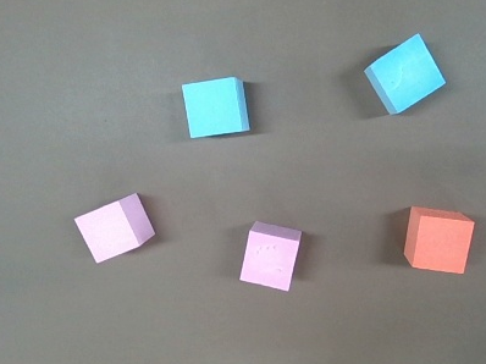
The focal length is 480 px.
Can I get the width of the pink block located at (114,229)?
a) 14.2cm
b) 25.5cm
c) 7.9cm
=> c
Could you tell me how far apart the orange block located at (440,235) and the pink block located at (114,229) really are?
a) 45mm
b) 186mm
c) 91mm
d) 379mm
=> d
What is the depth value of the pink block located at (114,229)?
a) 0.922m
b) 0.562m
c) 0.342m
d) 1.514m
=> b
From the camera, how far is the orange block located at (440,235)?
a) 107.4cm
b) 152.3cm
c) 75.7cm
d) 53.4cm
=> d
